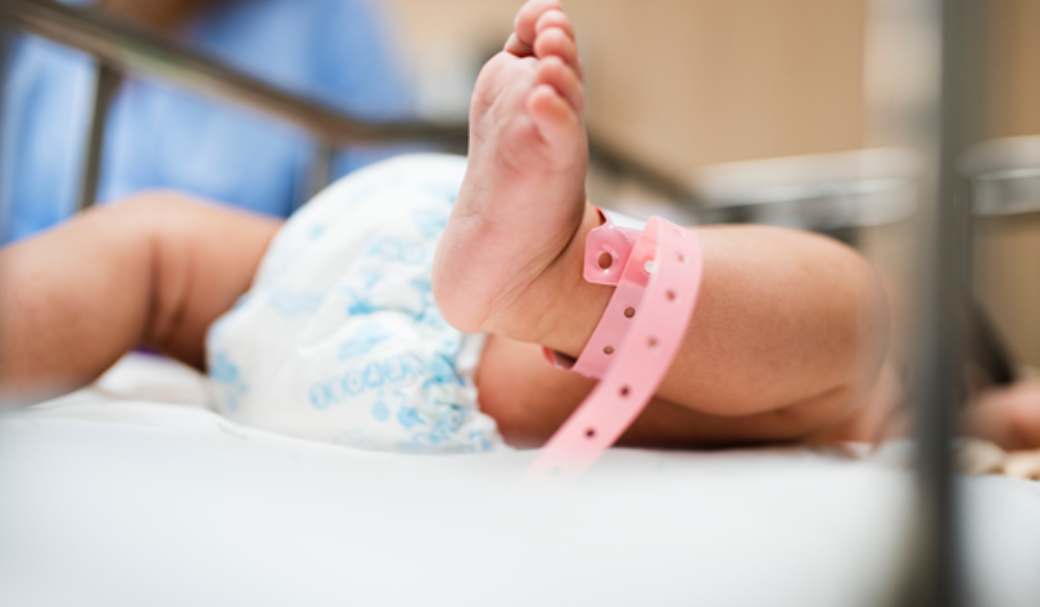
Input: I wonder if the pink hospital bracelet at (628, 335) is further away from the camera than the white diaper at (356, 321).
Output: no
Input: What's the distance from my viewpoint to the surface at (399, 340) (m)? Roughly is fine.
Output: Around 0.28 m.
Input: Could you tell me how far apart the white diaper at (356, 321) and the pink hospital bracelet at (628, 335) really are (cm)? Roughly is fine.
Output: About 11 cm, straight-line.
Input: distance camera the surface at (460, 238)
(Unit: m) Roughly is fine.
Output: I'd estimate 0.23 m.
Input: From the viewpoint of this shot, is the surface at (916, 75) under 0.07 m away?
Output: no
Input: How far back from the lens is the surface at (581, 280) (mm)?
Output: The depth is 230 mm.
